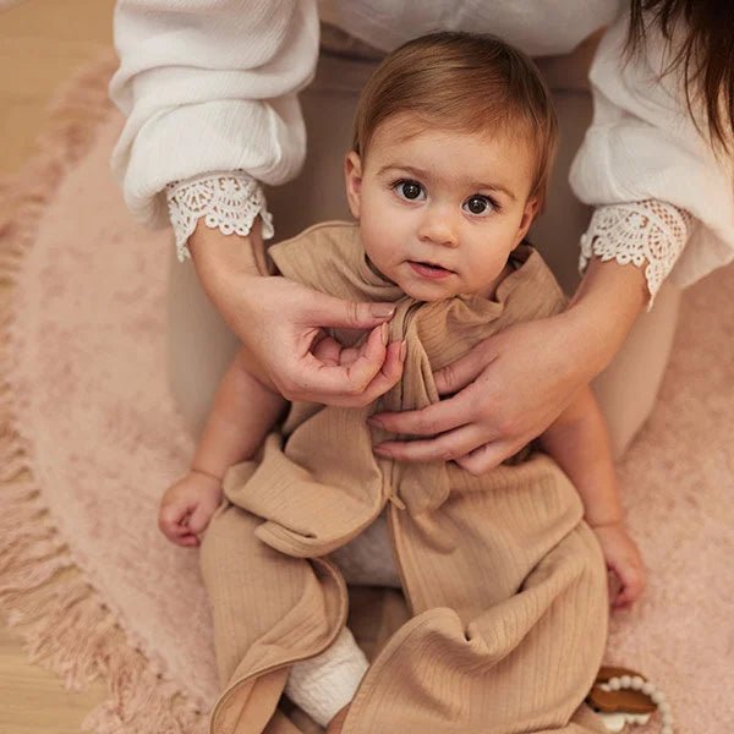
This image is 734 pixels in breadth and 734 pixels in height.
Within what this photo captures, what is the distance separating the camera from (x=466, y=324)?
94 cm

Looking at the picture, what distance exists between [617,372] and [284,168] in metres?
0.38

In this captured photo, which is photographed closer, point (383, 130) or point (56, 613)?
point (383, 130)

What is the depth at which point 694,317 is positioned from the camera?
1342 mm

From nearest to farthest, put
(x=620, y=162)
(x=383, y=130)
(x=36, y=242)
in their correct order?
1. (x=383, y=130)
2. (x=620, y=162)
3. (x=36, y=242)

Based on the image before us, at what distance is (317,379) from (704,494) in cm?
50

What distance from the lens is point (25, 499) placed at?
3.71ft

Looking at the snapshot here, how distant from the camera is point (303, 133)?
1.05m

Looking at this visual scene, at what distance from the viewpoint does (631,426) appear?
3.82 ft

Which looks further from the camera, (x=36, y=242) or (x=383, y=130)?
(x=36, y=242)

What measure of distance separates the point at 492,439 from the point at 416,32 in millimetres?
390

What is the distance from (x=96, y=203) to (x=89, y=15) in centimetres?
37

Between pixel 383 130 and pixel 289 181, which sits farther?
pixel 289 181

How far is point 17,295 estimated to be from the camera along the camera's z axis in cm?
130

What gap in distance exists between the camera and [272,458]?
1.01 meters

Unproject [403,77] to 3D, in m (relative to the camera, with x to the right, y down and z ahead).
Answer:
(0.03, -0.21, 0.85)

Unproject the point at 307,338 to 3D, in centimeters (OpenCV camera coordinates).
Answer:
(-5, -2, 90)

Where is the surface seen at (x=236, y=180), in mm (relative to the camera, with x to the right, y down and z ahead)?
(-111, -159, 988)

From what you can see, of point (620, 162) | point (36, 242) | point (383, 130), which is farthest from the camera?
point (36, 242)

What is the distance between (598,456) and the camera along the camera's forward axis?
1.07 m

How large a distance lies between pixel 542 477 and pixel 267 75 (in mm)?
427

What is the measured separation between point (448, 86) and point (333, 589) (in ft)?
1.40

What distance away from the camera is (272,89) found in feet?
3.32
